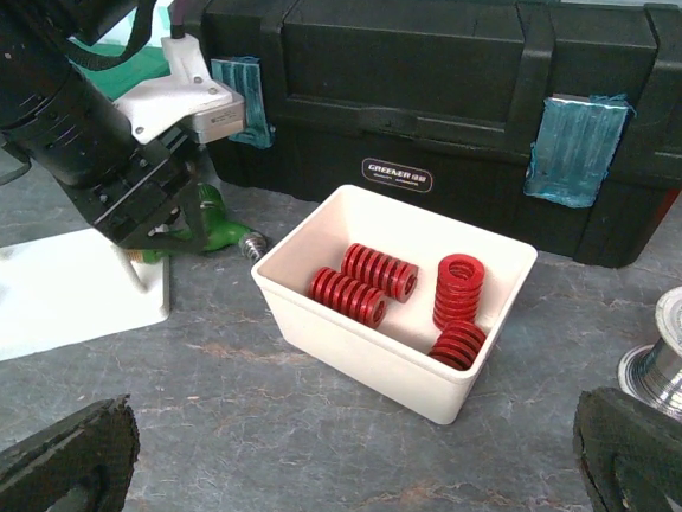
Operator: Figure out whether the white stand at (45, 290) or the white bin at (353, 357) is nearer the camera.
Robot: the white bin
Operator: what depth is the black toolbox at (412, 84) at
Robot: 316 mm
Operator: Work out how far point (561, 87) is from the camera's viewpoint.
Robot: 280 mm
Operator: What depth does the camera see point (2, 413) at?
Robot: 299 mm
Operator: Given 100 mm, is point (391, 215) nearer the camera than that?
Robot: no
Operator: point (592, 295) or point (104, 168) nearer to camera
Robot: point (104, 168)
Operator: Seen from the camera, which is farther off, point (235, 192) or point (568, 166)?
Robot: point (235, 192)
Operator: Work out how far the white stand at (45, 290) is from the white bin at (353, 357).
Robot: 257 mm
